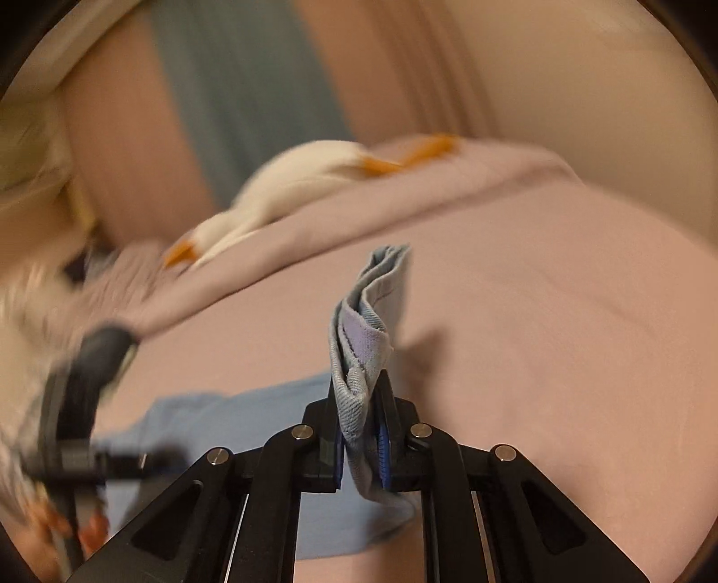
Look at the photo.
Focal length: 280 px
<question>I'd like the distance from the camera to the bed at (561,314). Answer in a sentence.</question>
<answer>It's roughly 0.220 metres from the lens.</answer>
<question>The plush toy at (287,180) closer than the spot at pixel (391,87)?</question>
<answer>yep</answer>
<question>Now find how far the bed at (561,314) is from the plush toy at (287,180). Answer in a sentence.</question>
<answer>My estimate is 0.697 metres.</answer>
